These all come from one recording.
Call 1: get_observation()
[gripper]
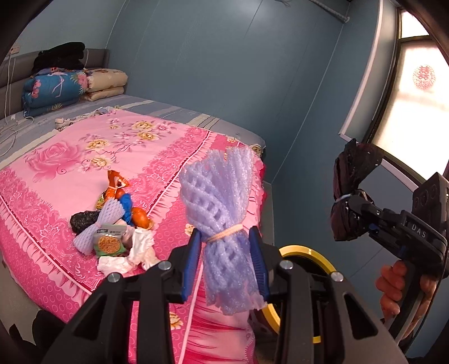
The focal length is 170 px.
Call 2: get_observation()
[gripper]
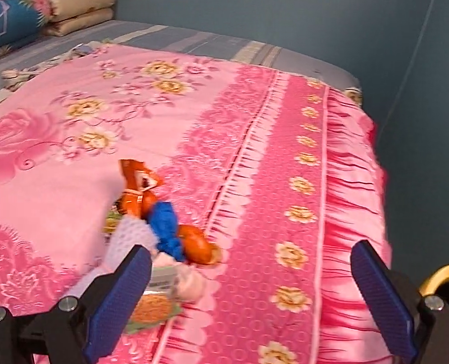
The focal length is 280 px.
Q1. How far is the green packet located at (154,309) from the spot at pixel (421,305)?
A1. About 0.263m

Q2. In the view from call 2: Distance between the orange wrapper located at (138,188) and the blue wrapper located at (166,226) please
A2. About 0.076m

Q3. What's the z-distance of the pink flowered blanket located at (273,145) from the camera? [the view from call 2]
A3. About 0.618m

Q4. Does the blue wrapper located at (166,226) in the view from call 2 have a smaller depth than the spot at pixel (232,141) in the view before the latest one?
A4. Yep

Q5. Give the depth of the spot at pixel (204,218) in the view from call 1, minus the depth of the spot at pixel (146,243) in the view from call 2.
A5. -0.204m

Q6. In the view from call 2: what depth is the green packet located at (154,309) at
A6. About 0.268m

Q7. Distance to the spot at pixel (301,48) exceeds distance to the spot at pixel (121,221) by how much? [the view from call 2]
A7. About 1.174m

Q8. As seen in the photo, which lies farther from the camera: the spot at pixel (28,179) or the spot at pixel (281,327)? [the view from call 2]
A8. The spot at pixel (28,179)

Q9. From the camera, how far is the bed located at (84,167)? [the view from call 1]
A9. About 0.478m

